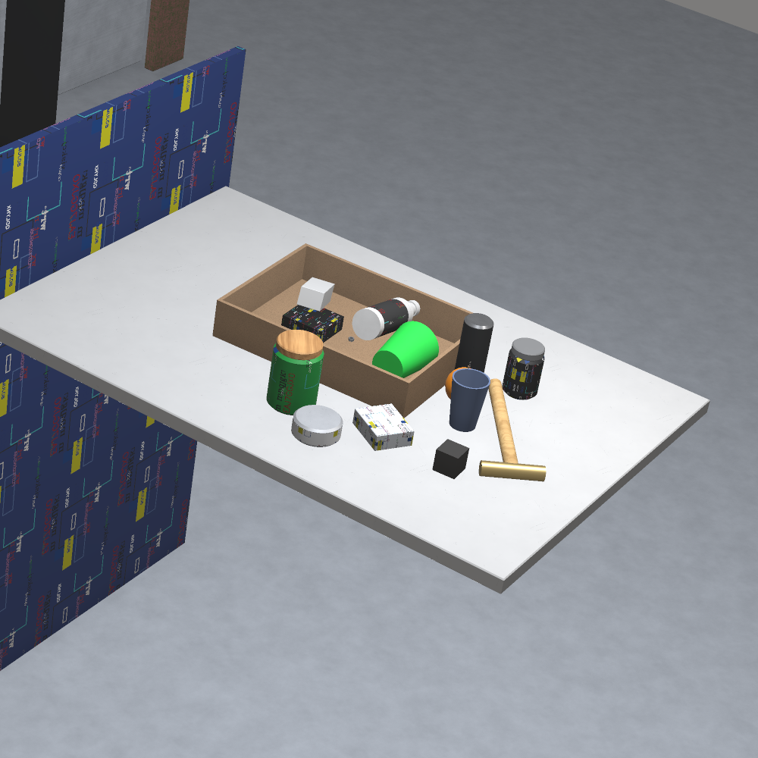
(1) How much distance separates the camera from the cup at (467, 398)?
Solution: 12.3 feet
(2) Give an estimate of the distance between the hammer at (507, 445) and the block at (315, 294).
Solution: 1.6 feet
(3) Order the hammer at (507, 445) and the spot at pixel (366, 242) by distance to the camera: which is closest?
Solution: the hammer at (507, 445)
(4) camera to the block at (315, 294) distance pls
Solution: 13.1 feet
